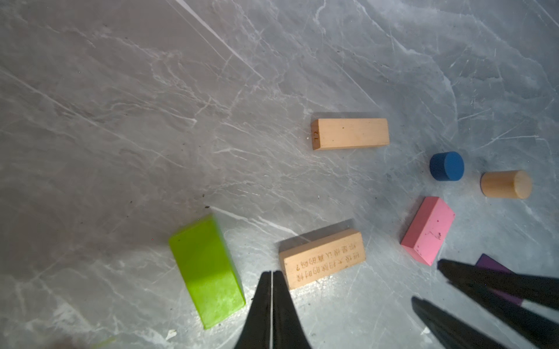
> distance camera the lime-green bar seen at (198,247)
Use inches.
The camera is 5.0 in from the lime-green bar seen at (198,247).
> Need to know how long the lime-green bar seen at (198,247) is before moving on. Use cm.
Roughly 6.2 cm at its longest.
